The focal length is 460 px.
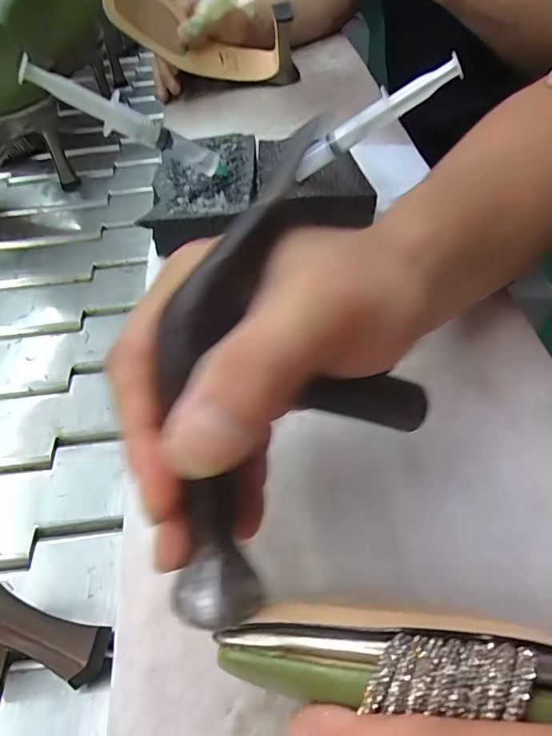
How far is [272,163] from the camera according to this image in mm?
374

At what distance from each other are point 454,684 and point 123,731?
13.4 centimetres

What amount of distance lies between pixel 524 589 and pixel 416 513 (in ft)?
0.174

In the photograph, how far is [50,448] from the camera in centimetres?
31.6

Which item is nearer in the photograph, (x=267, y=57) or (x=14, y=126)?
(x=14, y=126)

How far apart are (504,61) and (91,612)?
23.71 inches

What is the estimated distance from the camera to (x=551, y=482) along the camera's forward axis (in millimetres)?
230

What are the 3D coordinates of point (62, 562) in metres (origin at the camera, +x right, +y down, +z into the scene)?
(-0.123, 0.112, 0.268)

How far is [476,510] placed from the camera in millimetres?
221

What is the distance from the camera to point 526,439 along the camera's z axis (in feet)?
0.802

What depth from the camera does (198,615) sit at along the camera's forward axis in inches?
5.33

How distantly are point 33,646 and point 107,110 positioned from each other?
30.9 centimetres

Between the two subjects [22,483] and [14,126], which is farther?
[14,126]

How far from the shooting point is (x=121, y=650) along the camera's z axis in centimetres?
19.6

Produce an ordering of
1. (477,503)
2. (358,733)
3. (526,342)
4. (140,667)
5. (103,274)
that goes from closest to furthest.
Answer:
(358,733) < (140,667) < (477,503) < (526,342) < (103,274)

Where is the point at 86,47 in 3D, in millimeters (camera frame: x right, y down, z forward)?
(-256, -431, 626)

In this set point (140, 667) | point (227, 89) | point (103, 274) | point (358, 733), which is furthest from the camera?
point (227, 89)

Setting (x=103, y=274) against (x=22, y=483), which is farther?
(x=103, y=274)

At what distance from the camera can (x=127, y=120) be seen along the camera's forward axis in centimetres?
31.2

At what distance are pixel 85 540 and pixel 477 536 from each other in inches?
8.56

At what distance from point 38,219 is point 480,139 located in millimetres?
484

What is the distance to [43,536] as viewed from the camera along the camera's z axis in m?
0.282

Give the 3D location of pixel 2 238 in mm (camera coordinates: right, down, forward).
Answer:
(-282, -134, 481)
